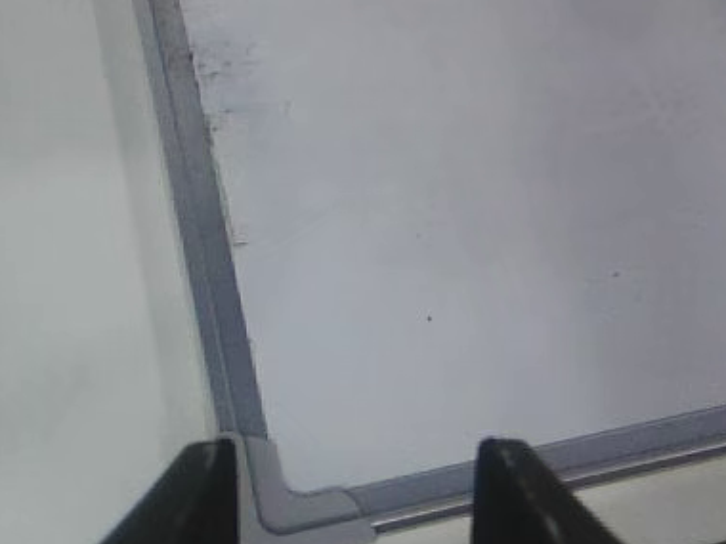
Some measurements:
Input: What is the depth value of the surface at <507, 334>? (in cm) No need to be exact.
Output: Estimated at 35 cm.
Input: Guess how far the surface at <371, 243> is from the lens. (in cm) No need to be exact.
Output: Approximately 35 cm.
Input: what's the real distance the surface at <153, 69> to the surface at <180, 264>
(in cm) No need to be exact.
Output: The distance is about 8 cm.
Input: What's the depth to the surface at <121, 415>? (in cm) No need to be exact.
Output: Around 33 cm.
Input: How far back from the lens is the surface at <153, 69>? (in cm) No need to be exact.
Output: Depth: 36 cm.
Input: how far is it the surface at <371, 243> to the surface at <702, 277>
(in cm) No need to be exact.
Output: Looks like 13 cm.
